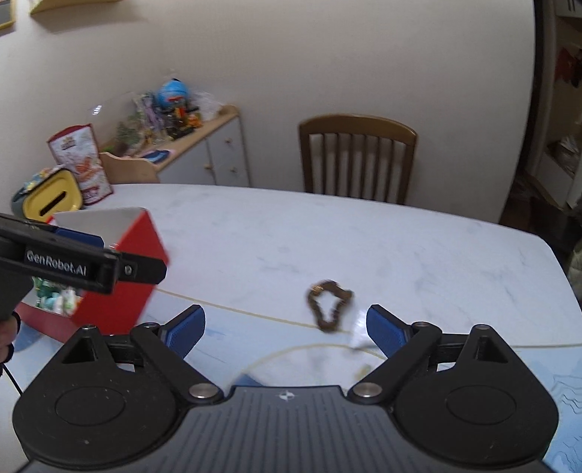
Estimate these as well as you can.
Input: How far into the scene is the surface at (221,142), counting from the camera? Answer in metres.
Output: It's about 1.031 metres away.
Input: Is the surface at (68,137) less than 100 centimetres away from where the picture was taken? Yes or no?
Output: yes
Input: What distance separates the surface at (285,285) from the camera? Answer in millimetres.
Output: About 390 millimetres.
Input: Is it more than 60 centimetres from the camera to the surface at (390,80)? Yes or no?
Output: yes
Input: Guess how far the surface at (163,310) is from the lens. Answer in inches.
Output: Its depth is about 14.3 inches.
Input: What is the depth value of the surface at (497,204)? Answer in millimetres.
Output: Around 1060 millimetres.
